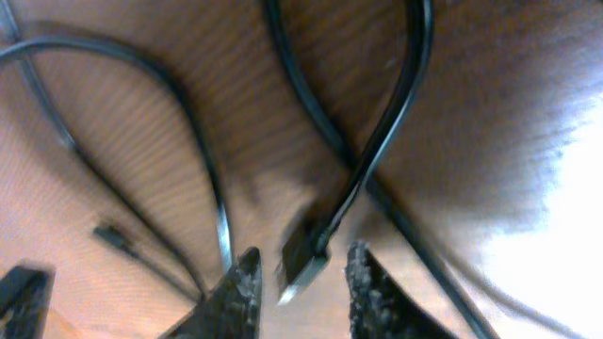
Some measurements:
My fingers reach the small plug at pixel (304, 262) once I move 0.1 inches right, 0.2 inches up and 0.1 inches forward.
